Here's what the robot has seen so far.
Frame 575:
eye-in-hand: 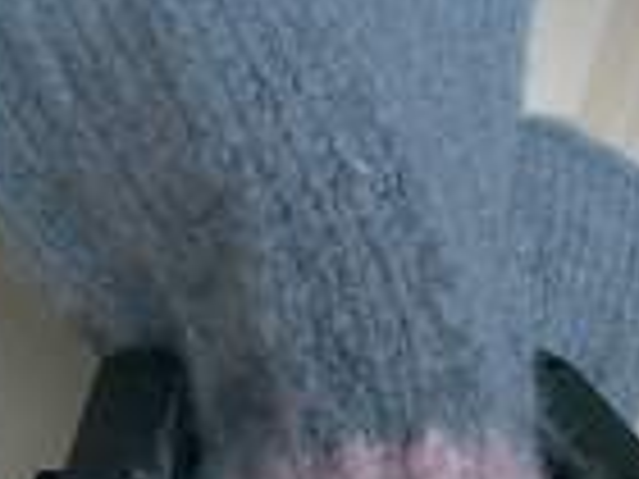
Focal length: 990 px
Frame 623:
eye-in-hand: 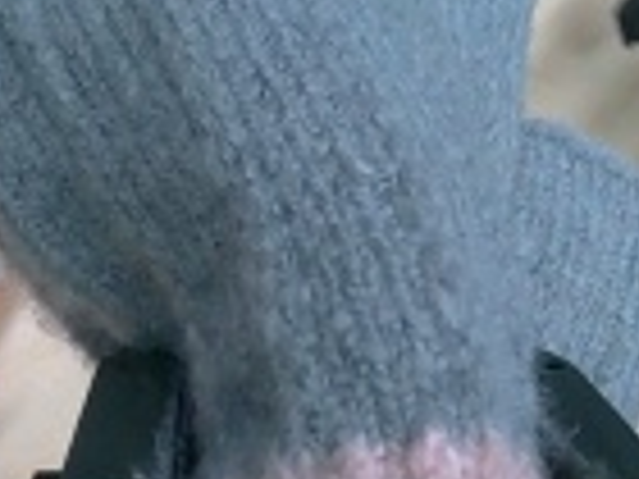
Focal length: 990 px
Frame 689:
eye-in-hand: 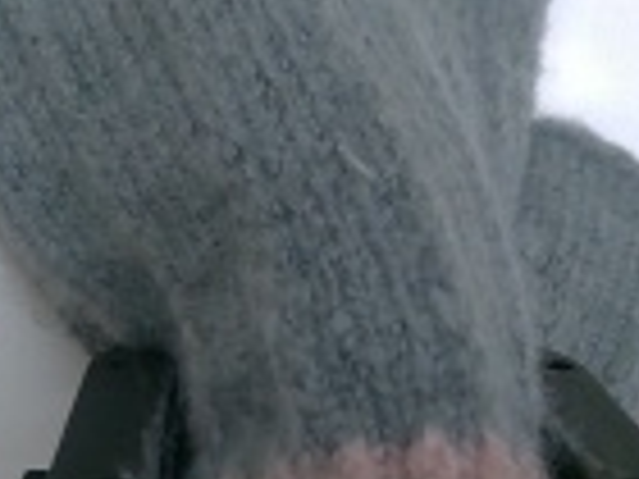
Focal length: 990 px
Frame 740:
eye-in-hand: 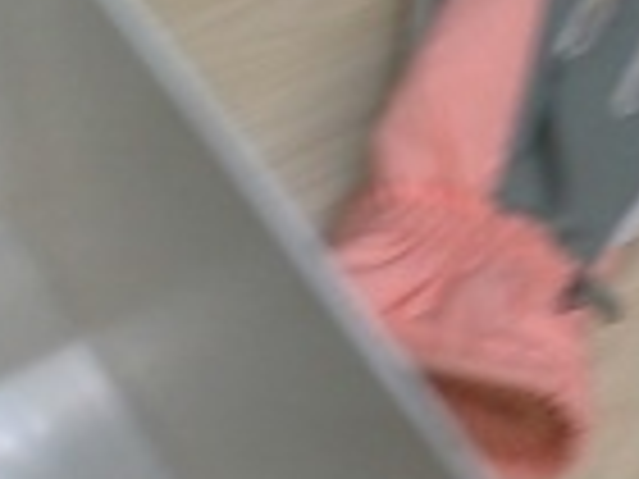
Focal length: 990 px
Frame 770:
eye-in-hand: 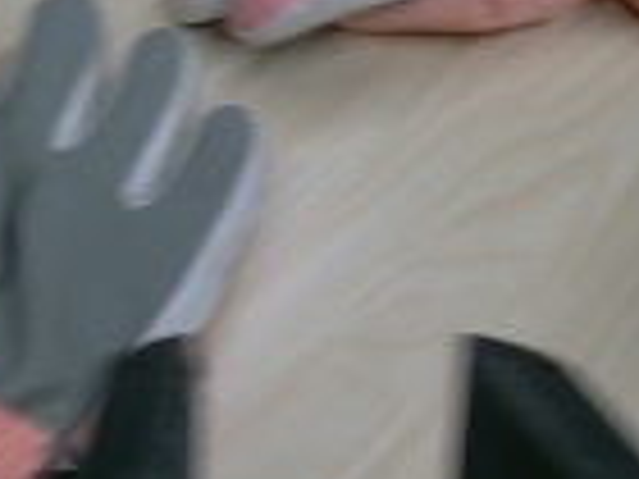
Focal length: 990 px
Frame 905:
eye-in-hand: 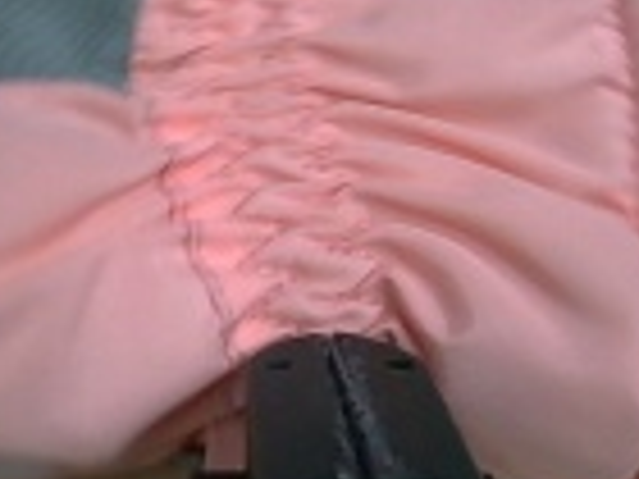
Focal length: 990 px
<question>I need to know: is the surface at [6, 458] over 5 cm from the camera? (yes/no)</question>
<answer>Yes.</answer>
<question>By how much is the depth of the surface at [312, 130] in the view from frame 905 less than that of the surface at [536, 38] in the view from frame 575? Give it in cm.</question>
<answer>5.9</answer>
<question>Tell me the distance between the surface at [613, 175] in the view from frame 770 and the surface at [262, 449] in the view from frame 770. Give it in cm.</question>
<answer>16.1</answer>
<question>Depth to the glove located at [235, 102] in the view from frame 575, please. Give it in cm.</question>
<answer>8.5</answer>
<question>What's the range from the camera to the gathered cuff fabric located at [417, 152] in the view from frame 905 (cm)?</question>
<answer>13.1</answer>
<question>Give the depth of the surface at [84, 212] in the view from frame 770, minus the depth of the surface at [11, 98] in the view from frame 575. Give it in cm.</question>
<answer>17.2</answer>
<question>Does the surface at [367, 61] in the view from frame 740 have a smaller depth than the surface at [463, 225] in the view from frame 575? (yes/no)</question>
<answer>No.</answer>
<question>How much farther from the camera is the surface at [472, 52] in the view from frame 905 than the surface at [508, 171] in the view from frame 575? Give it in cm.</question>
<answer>3.3</answer>
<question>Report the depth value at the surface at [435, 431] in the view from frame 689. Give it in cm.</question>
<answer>7.6</answer>
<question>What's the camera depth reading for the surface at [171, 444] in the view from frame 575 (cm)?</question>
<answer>8.1</answer>
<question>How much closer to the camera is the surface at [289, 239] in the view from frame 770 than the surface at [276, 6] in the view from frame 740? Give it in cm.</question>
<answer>7.0</answer>
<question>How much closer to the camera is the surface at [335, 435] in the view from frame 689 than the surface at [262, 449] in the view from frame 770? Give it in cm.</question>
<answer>19.1</answer>
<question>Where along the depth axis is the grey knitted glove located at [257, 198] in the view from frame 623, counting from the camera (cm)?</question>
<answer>8.2</answer>
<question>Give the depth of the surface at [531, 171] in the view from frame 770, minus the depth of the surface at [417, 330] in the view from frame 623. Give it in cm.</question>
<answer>26.4</answer>
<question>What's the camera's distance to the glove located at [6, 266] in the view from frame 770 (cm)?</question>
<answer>24.3</answer>
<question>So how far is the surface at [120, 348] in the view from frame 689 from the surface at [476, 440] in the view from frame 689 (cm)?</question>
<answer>3.6</answer>
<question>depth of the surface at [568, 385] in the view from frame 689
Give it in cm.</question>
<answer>9.2</answer>
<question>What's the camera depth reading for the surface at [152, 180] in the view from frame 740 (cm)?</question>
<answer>21.3</answer>
